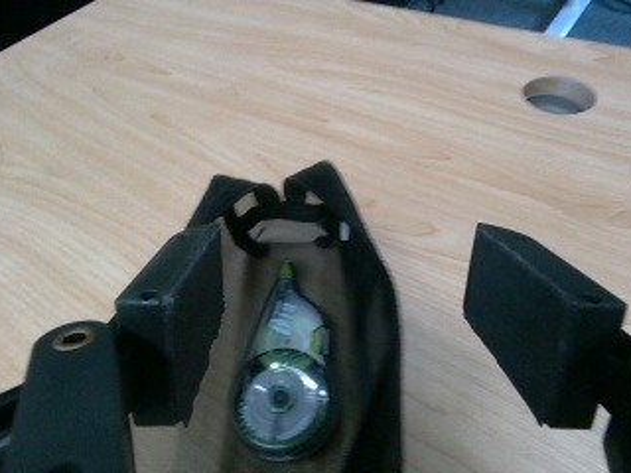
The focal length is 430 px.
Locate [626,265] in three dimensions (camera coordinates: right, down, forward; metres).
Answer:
(0.165, 0.015, 0.231)

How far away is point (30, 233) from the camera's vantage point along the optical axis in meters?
0.290

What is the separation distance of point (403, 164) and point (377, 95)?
0.277 feet

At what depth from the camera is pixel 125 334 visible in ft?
0.230

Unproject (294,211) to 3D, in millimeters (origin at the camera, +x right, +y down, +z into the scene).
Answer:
(-11, -13, 233)

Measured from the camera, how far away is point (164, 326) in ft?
0.228

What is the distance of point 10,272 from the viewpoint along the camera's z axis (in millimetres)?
270

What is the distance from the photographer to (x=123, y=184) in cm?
31.2

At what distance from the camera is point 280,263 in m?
0.251

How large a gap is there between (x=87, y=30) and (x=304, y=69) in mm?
294

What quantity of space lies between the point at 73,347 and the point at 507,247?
8.2 centimetres

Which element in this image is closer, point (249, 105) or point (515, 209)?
point (515, 209)

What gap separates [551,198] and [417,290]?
0.355ft

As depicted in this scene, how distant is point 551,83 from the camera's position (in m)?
0.344

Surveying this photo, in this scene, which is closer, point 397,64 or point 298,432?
point 298,432

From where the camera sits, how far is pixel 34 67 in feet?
1.458

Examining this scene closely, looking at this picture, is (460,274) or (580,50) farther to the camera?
(580,50)

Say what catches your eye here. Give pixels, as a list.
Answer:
- pouch (367, 267)
